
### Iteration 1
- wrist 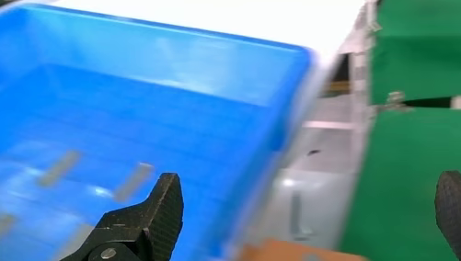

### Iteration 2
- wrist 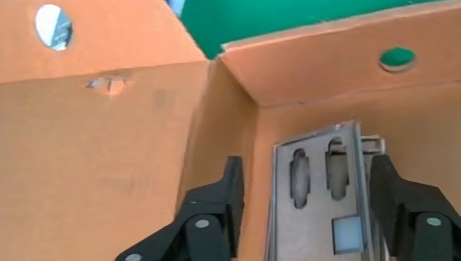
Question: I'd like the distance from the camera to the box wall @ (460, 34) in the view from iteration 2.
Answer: 17.2 centimeters.

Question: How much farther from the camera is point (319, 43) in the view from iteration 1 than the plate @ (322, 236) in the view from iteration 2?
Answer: 37.0 centimeters.

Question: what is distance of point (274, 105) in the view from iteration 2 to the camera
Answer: 23.8 centimeters.

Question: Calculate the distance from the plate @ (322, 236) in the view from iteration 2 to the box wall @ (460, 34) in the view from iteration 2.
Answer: 11.0 centimeters.

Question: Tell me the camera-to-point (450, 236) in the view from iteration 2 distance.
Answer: 10.0 centimeters.

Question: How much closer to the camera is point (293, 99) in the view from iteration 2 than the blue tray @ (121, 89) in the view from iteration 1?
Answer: 24.2 centimeters.

